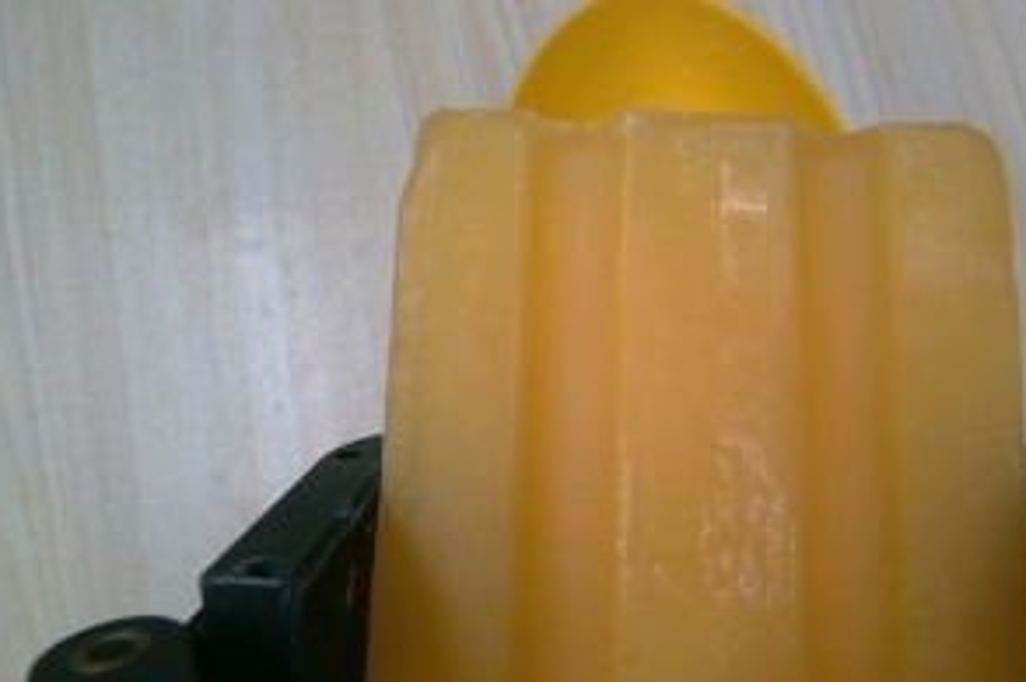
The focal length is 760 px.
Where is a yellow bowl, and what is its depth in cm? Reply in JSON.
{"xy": [674, 61], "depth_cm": 15.5}
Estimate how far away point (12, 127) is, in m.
0.209
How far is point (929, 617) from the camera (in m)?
0.075
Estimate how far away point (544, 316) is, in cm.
8.0
